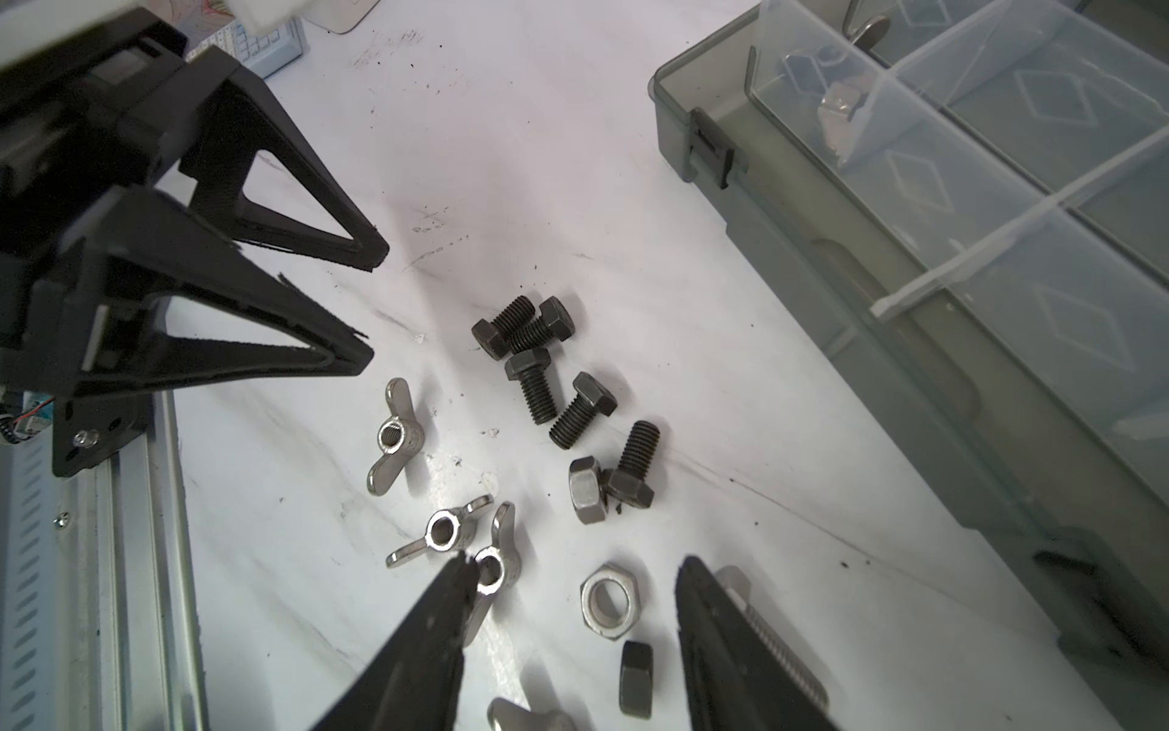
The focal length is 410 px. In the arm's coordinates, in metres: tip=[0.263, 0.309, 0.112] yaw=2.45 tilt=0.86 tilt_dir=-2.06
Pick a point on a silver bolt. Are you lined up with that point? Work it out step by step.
Silver bolt: pixel (87, 437)
Going straight down, the gripper lands at: (615, 546)
Error right in the picture ≈ -0.350 m
Error up in the picture ≈ 0.057 m
Picture right, in the arm's axes = (cos(yaw), sin(yaw)) = (cos(2.45), sin(2.45)) = (-0.770, 0.638)
Picture up, in the arm's axes = (-sin(yaw), cos(yaw)) = (-0.638, -0.770)
Move = error right × picture right + error up × picture up = -0.350 × (-0.770, 0.638) + 0.057 × (-0.638, -0.770) = (0.233, -0.267) m
Target = tip + move = (0.263, 0.309) + (0.233, -0.267) = (0.496, 0.042) m
Length of the move = √(0.233² + (-0.267)²) = 0.354 m
Lined up (within 0.02 m)? 0.354 ≥ 0.02, so no
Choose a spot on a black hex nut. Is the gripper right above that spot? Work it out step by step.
Black hex nut: pixel (635, 694)
Going straight down, the gripper lands at: (615, 546)
Error right in the picture ≈ 0.008 m
Error up in the picture ≈ -0.045 m
Picture right, in the arm's axes = (cos(yaw), sin(yaw)) = (cos(2.45), sin(2.45)) = (-0.770, 0.638)
Picture up, in the arm's axes = (-sin(yaw), cos(yaw)) = (-0.638, -0.770)
Move = error right × picture right + error up × picture up = 0.008 × (-0.770, 0.638) + (-0.045) × (-0.638, -0.770) = (0.023, 0.040) m
Target = tip + move = (0.263, 0.309) + (0.023, 0.040) = (0.286, 0.349) m
Length of the move = √(0.023² + 0.040²) = 0.046 m
Lined up (within 0.02 m)? 0.046 ≥ 0.02, so no
